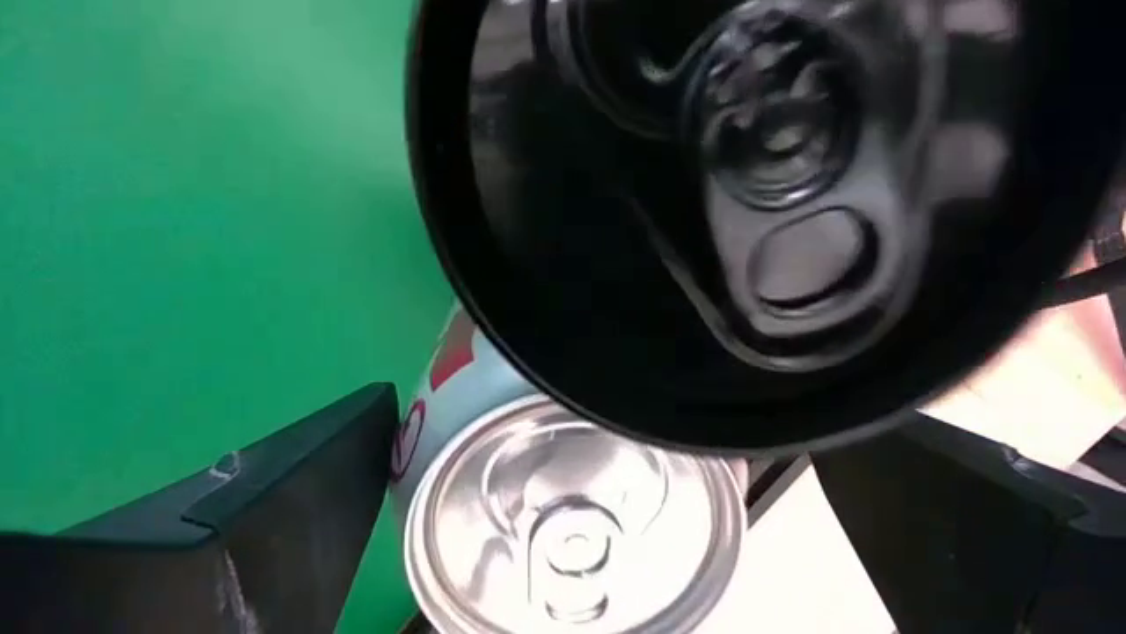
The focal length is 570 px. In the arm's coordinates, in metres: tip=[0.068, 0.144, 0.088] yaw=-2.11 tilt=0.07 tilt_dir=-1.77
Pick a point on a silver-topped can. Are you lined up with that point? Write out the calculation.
Silver-topped can: at (572, 511)
Going straight down, the gripper lands at: (611, 414)
Offset right in the image ≈ -0.009 m
Offset up in the image ≈ -0.006 m
Image right, in the arm's axes = (cos(yaw), sin(yaw)) = (cos(-2.11), sin(-2.11)) = (-0.513, -0.858)
Image up, in the arm's axes = (-sin(yaw), cos(yaw)) = (0.858, -0.513)
Move = offset right * image right + offset up * image up = -0.009 * (-0.513, -0.858) + (-0.006) * (0.858, -0.513) = (-0.001, 0.011) m
Goal = tip + move = (0.068, 0.144) + (-0.001, 0.011) = (0.067, 0.155) m
Distance to move = sqrt((-0.001)^2 + 0.011^2) = 0.011 m
Lined up (within 0.02 m)? 0.011 < 0.02, so yes
